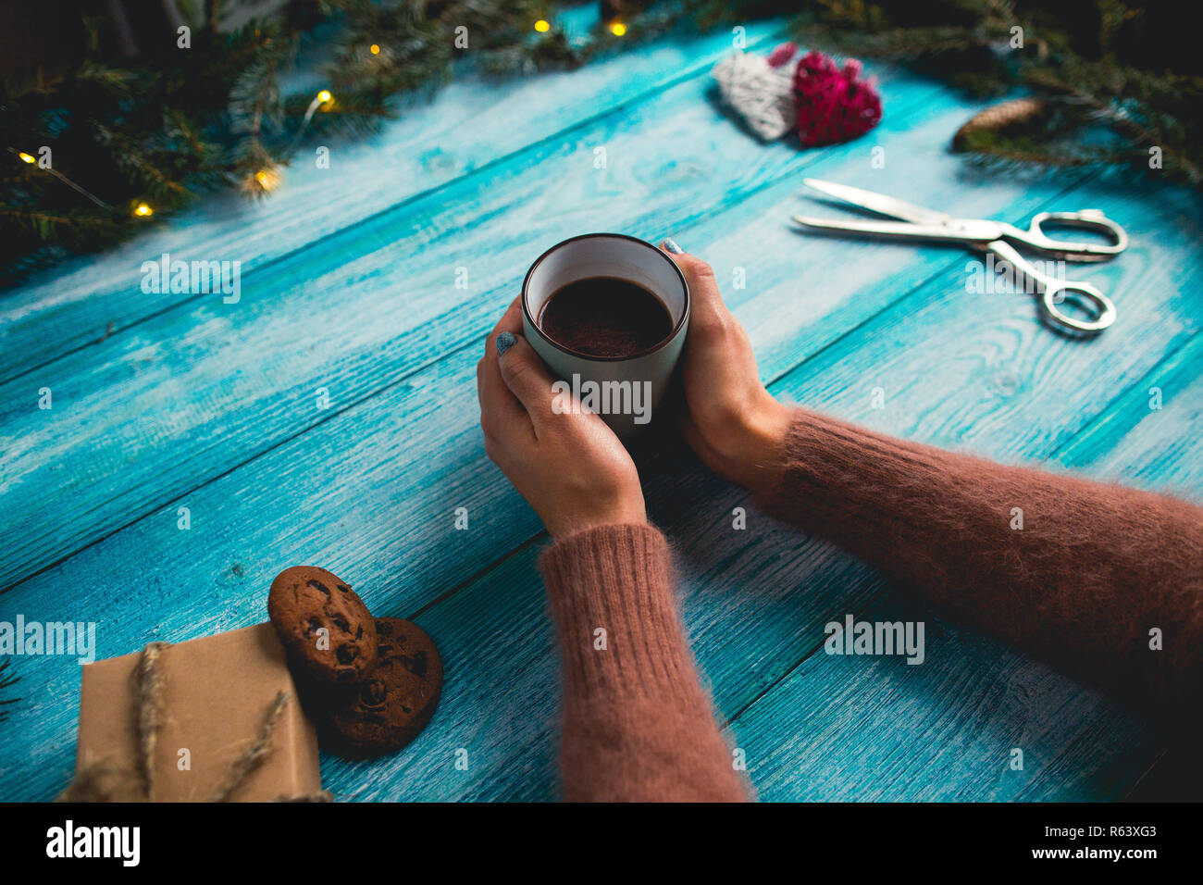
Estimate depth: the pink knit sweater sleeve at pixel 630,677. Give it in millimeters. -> 373 mm
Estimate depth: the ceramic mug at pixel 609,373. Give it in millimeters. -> 400 mm
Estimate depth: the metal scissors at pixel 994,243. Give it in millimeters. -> 560 mm
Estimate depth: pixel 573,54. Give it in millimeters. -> 652 mm
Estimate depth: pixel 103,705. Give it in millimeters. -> 360 mm
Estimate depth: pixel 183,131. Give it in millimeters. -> 557 mm
